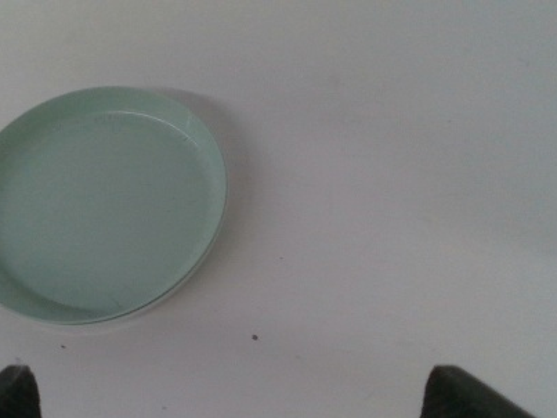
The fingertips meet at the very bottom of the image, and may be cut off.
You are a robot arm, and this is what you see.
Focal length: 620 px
1. The mint green bowl at pixel 93,198: how far in front of the fingers, along the direction the hand points?
32.6 centimetres
2. What direction, left or right, puts the gripper in line with the mint green bowl at pixel 93,198?
left
